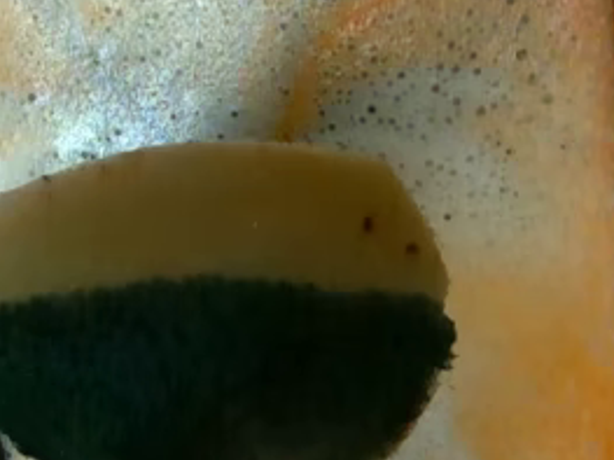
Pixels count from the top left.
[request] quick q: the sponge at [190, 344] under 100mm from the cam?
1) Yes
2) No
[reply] 1
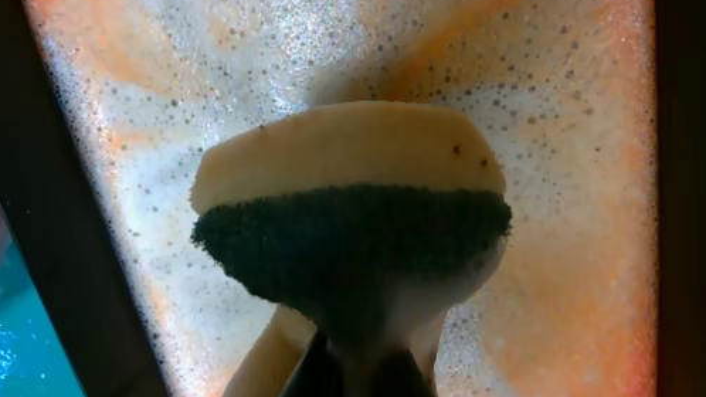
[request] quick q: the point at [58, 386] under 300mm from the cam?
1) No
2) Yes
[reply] 2
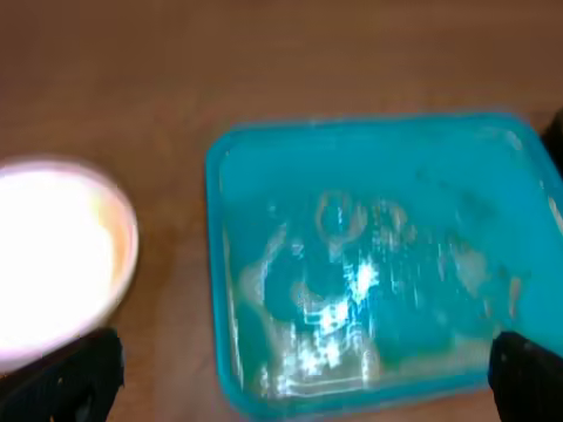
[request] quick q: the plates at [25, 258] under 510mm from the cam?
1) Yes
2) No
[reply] 1
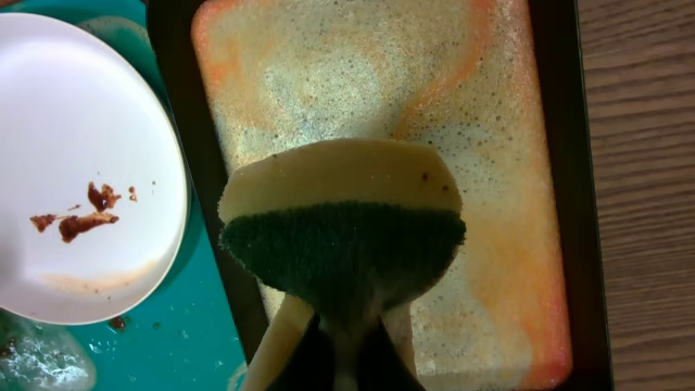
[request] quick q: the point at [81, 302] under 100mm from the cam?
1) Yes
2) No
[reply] 2
